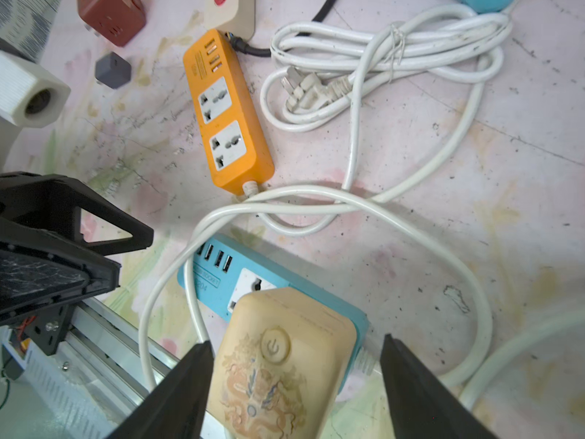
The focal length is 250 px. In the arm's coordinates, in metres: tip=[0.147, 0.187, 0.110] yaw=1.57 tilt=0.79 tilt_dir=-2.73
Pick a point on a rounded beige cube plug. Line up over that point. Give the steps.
Rounded beige cube plug: pixel (276, 364)
Spot straight below the gripper: (305, 348)
Offset right in the image ≈ -0.013 m
Offset up in the image ≈ -0.007 m
Image right, in the arm's axes = (cos(yaw), sin(yaw)) = (cos(1.57), sin(1.57)) = (0.001, 1.000)
Image up, in the arm's axes = (-sin(yaw), cos(yaw)) = (-1.000, 0.001)
Move = offset right × image right + offset up × image up = -0.013 × (0.001, 1.000) + (-0.007) × (-1.000, 0.001) = (0.007, -0.013) m
Target = tip + move = (0.147, 0.187) + (0.007, -0.013) = (0.154, 0.174) m
Distance to move = √(0.007² + (-0.013)²) = 0.015 m
Lined up to begin with (within 0.02 m)? 0.015 < 0.02, so yes
